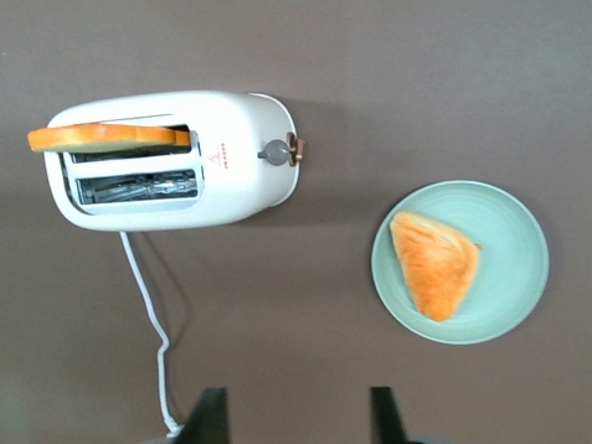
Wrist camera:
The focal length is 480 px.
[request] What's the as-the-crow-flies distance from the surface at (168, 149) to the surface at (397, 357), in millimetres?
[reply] approx. 377 millimetres
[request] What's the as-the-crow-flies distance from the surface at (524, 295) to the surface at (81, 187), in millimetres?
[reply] approx. 498 millimetres
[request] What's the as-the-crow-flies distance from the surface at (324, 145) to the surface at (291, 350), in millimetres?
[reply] approx. 275 millimetres
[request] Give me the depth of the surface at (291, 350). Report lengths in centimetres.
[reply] approx. 64.1 centimetres
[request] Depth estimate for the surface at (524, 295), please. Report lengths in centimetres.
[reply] approx. 53.7 centimetres
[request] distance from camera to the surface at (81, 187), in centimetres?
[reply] approx. 49.6 centimetres
